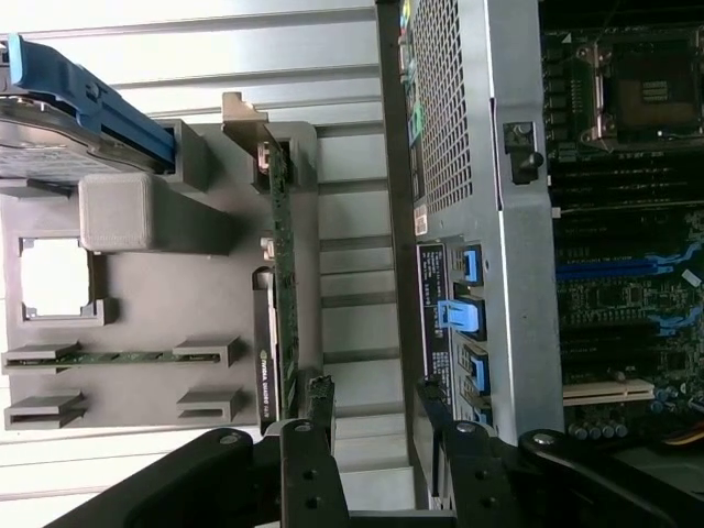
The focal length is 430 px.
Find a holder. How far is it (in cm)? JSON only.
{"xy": [209, 220], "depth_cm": 25.3}
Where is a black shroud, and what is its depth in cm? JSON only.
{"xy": [264, 350], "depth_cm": 22.7}
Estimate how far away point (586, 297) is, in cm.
28.9
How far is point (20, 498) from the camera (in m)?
0.310
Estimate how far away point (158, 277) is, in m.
0.299
